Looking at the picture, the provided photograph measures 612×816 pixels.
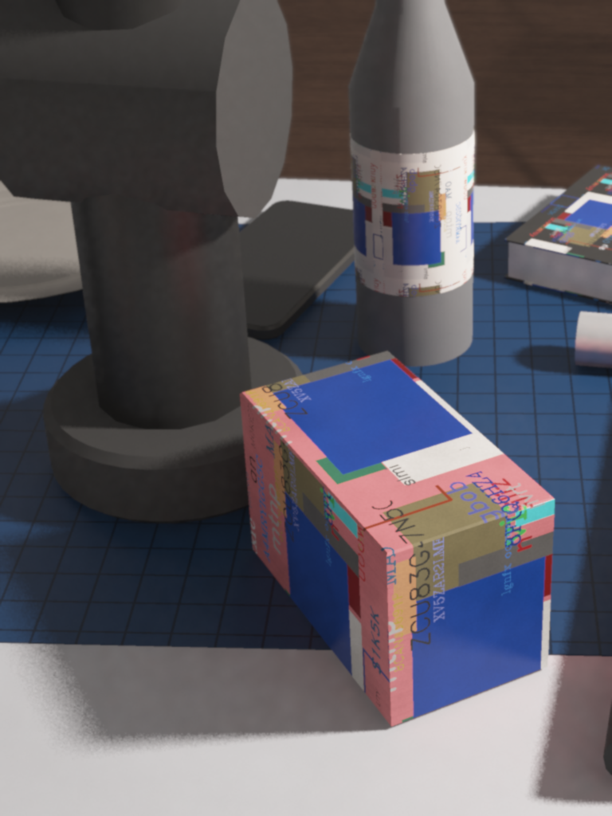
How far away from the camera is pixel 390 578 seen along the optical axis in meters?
0.520

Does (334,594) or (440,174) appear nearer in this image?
(334,594)

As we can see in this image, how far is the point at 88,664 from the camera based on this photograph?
595mm

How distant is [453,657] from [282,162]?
22.9cm

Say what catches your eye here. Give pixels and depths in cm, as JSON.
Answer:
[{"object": "box", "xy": [399, 533], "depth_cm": 52.4}]

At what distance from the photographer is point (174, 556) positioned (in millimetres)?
650

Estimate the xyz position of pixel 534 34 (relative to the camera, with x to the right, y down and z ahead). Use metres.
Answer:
(0.559, -0.915, 3.748)

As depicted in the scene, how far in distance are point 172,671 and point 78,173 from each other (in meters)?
0.199

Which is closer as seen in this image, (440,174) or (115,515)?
(115,515)

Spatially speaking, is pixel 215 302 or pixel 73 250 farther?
pixel 73 250

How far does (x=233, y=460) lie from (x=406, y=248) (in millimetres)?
154

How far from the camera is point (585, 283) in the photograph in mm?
829

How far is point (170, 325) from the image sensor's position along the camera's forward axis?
2.114ft

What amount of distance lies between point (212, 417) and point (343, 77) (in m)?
2.982

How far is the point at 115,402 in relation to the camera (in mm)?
674

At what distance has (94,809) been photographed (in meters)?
0.530

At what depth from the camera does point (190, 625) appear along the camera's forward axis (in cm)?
61.1

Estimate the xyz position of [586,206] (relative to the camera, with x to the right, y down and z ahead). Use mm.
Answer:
(160, -115, 875)
